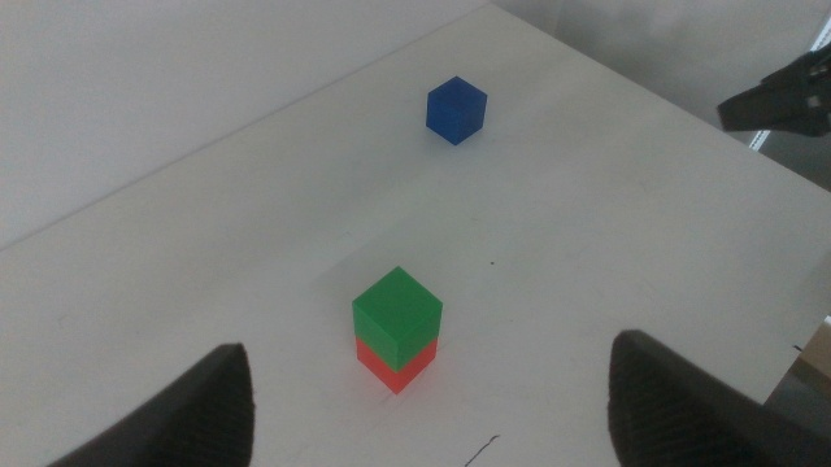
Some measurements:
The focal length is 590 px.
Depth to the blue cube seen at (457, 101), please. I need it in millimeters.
689 mm.
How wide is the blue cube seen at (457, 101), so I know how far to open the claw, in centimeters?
7.9 cm.
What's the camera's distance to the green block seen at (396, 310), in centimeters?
44.0 cm.
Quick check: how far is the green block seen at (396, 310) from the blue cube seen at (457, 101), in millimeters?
334 mm.
